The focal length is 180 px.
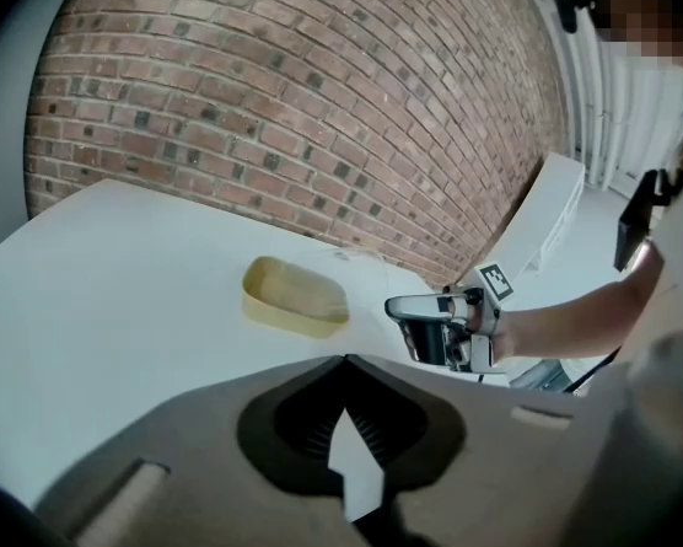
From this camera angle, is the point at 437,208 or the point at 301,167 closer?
the point at 301,167

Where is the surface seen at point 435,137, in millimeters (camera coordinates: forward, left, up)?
(515, -327, 479)

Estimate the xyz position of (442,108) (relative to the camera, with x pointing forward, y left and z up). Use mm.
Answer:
(452, -342, 561)

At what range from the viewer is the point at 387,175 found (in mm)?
560

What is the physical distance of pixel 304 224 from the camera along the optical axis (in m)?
0.57

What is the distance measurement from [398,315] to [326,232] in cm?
46.0

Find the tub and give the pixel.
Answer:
(294, 298)

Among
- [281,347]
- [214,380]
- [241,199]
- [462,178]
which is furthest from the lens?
[462,178]

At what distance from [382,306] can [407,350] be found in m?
0.13

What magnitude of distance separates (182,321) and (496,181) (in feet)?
4.24

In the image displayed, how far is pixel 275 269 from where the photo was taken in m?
0.32

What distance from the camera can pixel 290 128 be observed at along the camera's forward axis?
0.39 meters

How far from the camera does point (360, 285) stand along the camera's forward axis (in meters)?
0.50

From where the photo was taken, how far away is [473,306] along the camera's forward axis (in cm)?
21.6

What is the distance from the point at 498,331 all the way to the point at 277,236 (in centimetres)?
51.4

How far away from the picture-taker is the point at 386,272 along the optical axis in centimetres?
69.3

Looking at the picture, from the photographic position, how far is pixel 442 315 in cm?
20.6

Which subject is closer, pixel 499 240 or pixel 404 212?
pixel 404 212
